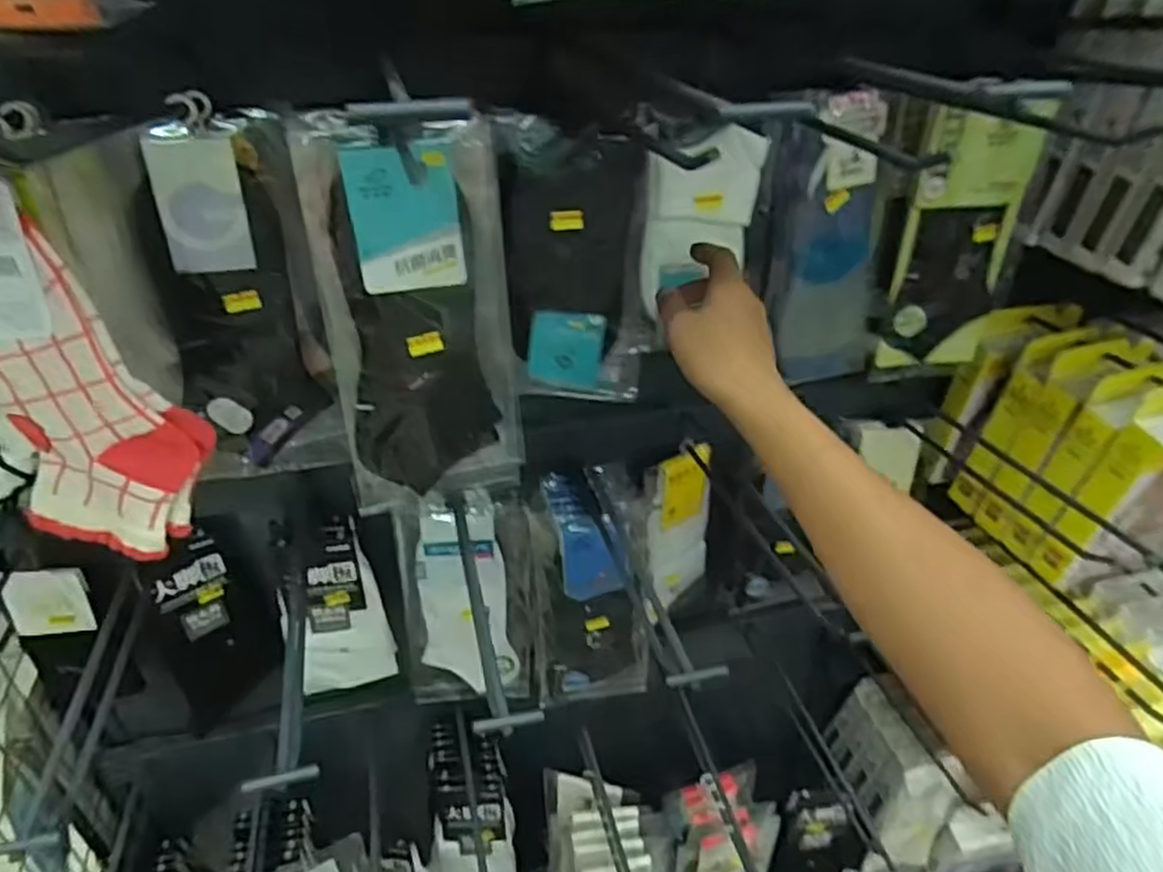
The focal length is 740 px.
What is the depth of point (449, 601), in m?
0.730
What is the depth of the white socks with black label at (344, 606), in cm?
70.7
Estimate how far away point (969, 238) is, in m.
0.631
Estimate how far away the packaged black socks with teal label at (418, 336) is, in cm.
50.1
